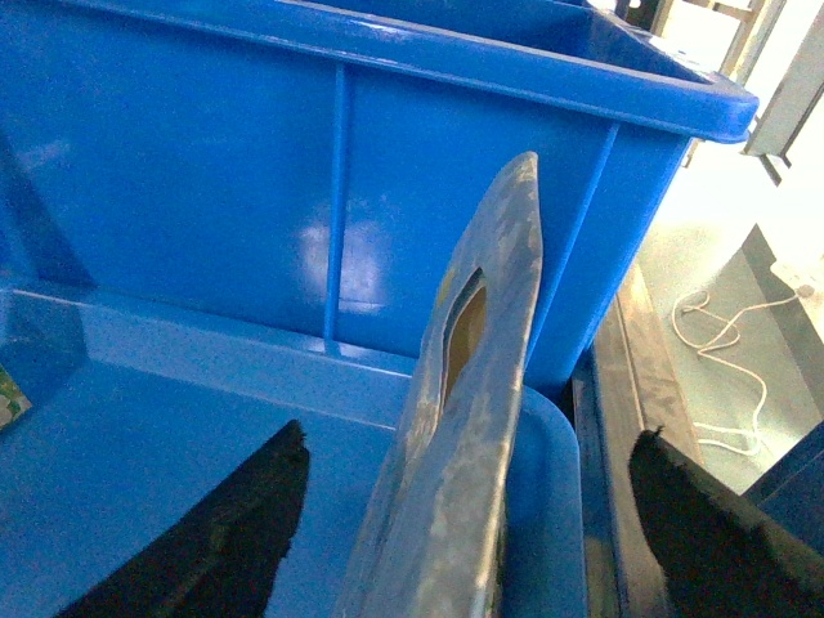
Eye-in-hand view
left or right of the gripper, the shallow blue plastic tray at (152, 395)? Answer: Left.
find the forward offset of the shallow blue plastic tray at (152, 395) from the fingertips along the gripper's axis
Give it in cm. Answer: The shallow blue plastic tray at (152, 395): 12 cm.
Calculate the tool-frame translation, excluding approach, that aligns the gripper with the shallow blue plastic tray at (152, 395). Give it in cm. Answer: Go 14 cm left and 9 cm down.
